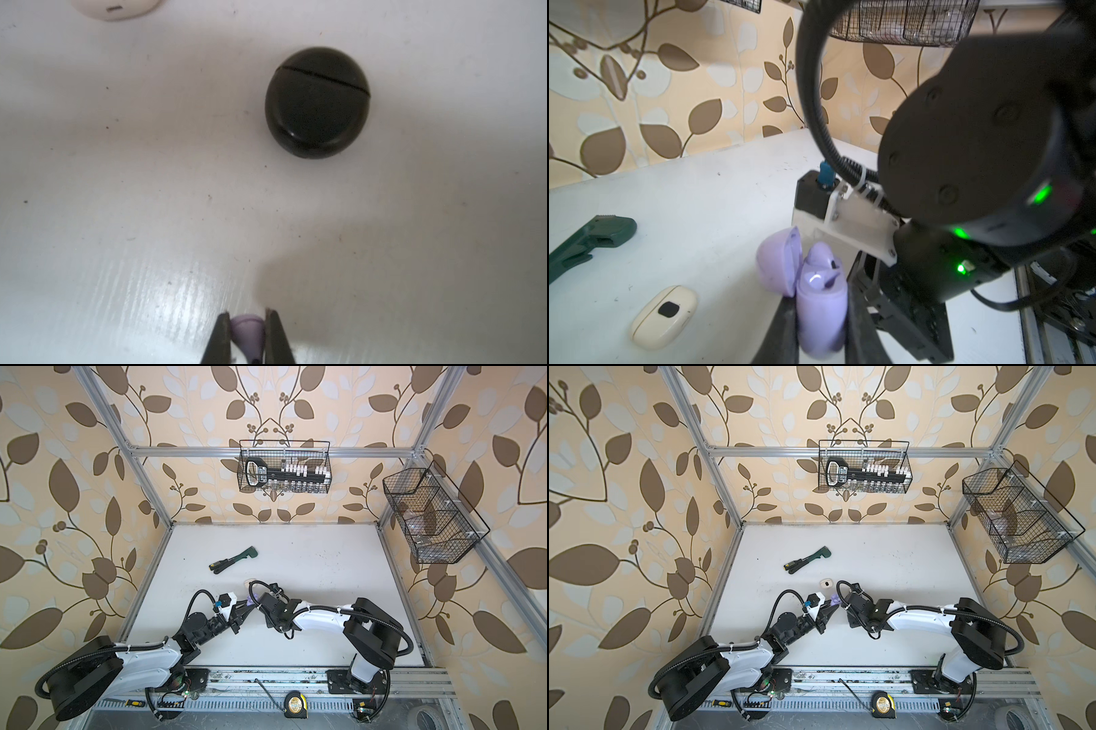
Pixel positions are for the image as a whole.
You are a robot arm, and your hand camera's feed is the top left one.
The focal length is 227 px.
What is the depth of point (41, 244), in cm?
12.7
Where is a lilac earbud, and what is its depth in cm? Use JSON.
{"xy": [247, 333], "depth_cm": 9.5}
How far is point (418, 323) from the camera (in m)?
0.115
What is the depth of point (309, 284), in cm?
11.9
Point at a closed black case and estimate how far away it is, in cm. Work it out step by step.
Pixel: (317, 101)
Edge pixels: (270, 79), (363, 126)
Apparent size = sqrt((363 - 270)^2 + (126 - 79)^2) = 104 px
Real size ≈ 4.8 cm
Distance = focal length * real size / apparent size = 227 * 4.8 / 104 = 10.5 cm
